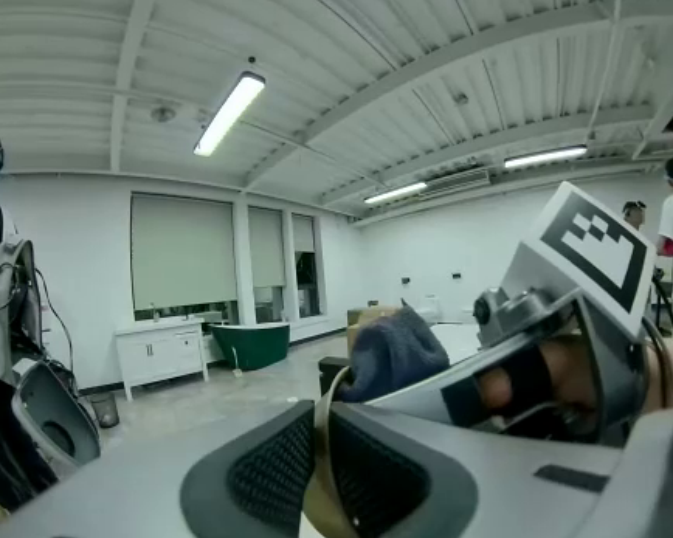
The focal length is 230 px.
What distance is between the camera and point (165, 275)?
107.07 inches

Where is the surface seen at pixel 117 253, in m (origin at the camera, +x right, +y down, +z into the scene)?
(-2.717, -0.254, 2.223)

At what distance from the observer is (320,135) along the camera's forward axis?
97.80 inches

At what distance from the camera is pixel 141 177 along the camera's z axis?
2527mm

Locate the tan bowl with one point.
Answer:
(334, 523)

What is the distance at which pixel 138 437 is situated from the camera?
1.167 m

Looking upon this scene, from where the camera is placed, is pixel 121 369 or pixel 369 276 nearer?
pixel 121 369

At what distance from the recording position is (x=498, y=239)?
13.343 feet

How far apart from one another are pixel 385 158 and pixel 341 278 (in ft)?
8.872

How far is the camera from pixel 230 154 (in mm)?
2799

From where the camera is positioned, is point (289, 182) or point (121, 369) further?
point (289, 182)

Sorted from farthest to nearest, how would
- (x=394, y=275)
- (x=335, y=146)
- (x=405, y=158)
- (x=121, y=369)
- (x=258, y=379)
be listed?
(x=394, y=275) → (x=405, y=158) → (x=335, y=146) → (x=258, y=379) → (x=121, y=369)

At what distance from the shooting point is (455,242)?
180.73 inches

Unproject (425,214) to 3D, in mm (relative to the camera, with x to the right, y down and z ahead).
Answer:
(1927, -1185, 4937)

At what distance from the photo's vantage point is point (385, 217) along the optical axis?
17.158ft

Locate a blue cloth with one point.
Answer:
(396, 354)

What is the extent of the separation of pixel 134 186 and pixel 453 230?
5529mm

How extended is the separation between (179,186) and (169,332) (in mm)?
2131

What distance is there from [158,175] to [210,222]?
103.5 centimetres
